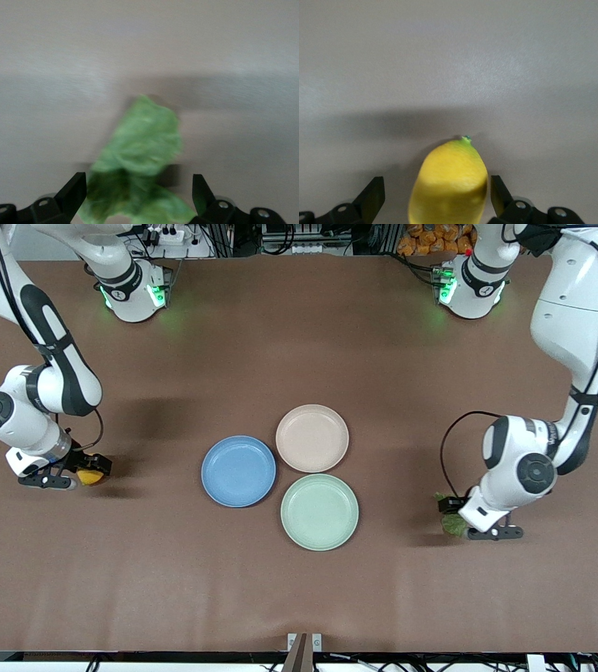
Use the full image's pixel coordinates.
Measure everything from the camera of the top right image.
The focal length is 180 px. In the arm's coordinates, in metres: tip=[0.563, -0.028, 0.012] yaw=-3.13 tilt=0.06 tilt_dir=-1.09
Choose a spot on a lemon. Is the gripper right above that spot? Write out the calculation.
Lemon: pixel (448, 182)
Going straight down, the gripper lands at: (437, 178)
Offset right in the picture ~ 0.010 m
Offset up in the picture ~ 0.010 m, after correcting for the viewing angle (in raw pixels, the point is below the landing spot)
Picture right, in the arm's axes = (cos(yaw), sin(yaw)) = (cos(-3.13), sin(-3.13)) = (-1.000, -0.012)
Picture up, in the arm's axes = (-sin(yaw), cos(yaw)) = (0.012, -1.000)
Move = offset right * picture right + offset up * picture up = 0.010 * (-1.000, -0.012) + 0.010 * (0.012, -1.000) = (-0.010, -0.010) m
Target = tip + move = (0.563, -0.028) + (-0.010, -0.010) = (0.553, -0.038) m
Distance to move = sqrt((-0.010)**2 + (-0.010)**2) = 0.014 m
Lined up (within 0.02 m)? 0.014 < 0.02, so yes
